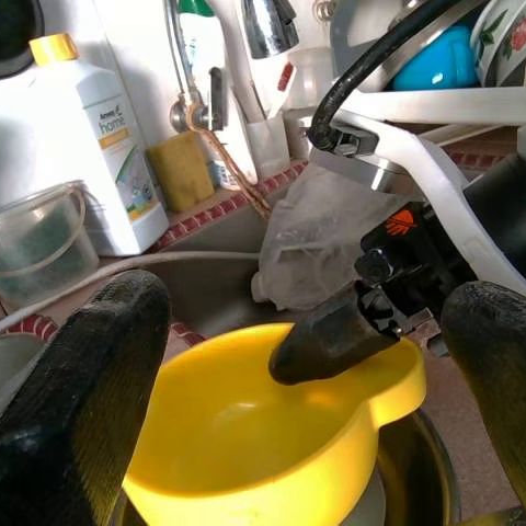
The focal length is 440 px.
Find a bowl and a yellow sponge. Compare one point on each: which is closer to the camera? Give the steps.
Bowl: pixel (240, 448), depth ≈ 21.3 cm
Yellow sponge: pixel (176, 159), depth ≈ 57.5 cm
Depths: 21.3 < 57.5
Answer: bowl
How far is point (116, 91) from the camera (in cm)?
46.4
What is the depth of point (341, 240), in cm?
52.9
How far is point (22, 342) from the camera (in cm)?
42.7
